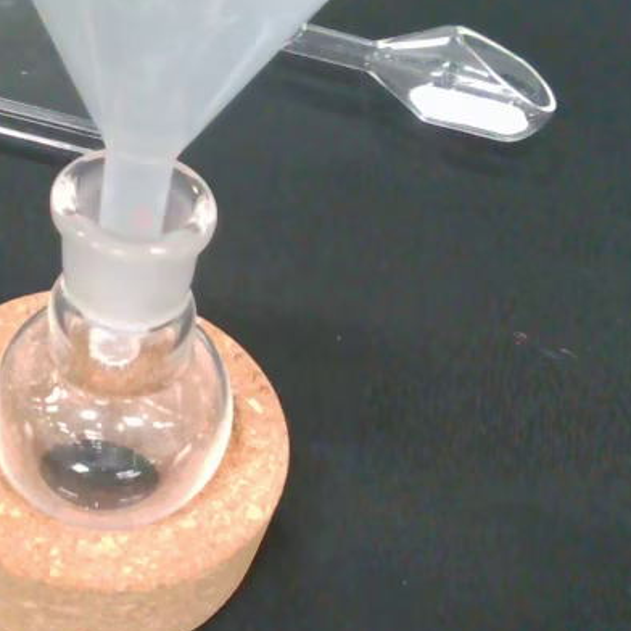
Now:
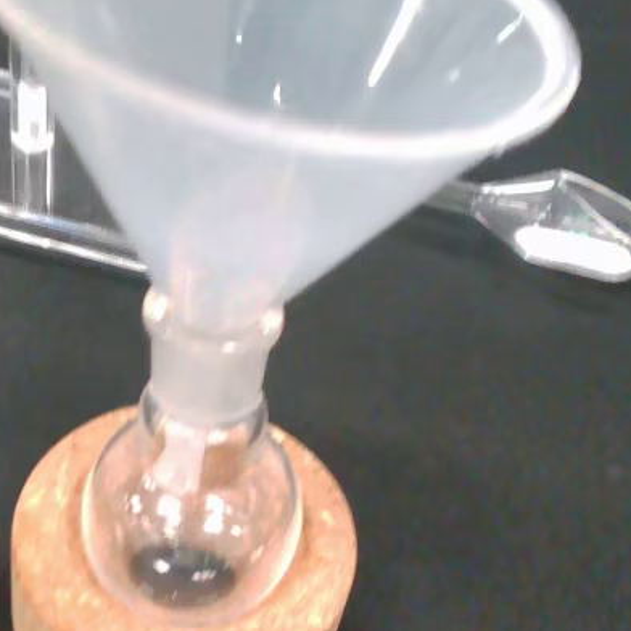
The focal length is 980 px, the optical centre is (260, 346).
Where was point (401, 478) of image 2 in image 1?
[315, 355]
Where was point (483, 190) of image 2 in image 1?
[379, 46]
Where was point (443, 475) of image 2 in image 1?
[357, 349]
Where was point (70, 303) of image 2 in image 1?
out of view
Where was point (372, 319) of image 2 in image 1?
[271, 187]
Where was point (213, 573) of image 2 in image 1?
[138, 472]
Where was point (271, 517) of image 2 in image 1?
[200, 412]
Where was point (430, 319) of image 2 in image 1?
[330, 185]
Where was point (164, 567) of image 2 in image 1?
[84, 469]
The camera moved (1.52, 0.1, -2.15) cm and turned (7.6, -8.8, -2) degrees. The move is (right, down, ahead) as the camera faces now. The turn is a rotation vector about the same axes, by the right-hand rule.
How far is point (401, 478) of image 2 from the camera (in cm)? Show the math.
Same point in image 1: (315, 355)
Lens distortion: small
Without the rotation = (315, 355) rotated by (-7.6, 8.8, 2) degrees = (467, 492)
Disparity in x = 467 - 401 = 66 px
Pixels from centre = 467 - 260 = 207 px
Depth = (focal length * move right - pixels from centre * move ahead) / disparity = (980 * 1.52 - 207 * (-2.15)) / 66 = (1489.6 - (-445.05)) / 66 = 1934.65 / 66 = 29.3 cm
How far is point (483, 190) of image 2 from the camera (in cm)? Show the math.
Same point in image 1: (379, 46)
Lens distortion: small
Without the rotation = (379, 46) rotated by (-7.6, 8.8, 2) degrees = (538, 183)
Disparity in x = 538 - 483 = 55 px
Pixels from centre = 538 - 260 = 278 px
Depth = (focal length * move right - pixels from centre * move ahead) / disparity = (980 * 1.52 - 278 * (-2.15)) / 55 = (1489.6 - (-597.7)) / 55 = 2087.3 / 55 = 38.0 cm
